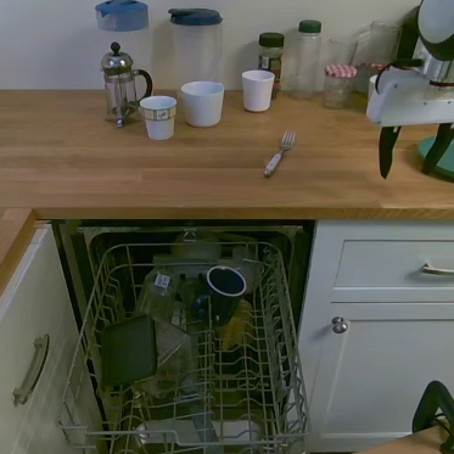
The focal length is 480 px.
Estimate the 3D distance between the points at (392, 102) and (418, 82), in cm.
4.4
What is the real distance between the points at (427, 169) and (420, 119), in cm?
11.7
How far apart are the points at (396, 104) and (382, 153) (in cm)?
9.7
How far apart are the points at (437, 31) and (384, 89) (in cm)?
14.7
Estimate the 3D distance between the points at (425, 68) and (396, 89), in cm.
4.8
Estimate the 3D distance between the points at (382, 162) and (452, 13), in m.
0.288
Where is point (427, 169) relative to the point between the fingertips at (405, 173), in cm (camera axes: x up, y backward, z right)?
0.7, -0.4, 4.0
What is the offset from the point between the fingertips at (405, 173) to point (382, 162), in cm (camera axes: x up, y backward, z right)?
1.4, 2.5, -4.9
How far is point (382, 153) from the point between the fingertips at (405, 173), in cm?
6.6
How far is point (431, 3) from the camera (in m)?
0.561
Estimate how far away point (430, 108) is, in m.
0.741
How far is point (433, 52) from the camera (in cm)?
58.9
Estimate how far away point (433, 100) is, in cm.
73.3
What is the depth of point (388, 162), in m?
0.794
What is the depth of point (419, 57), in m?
0.700
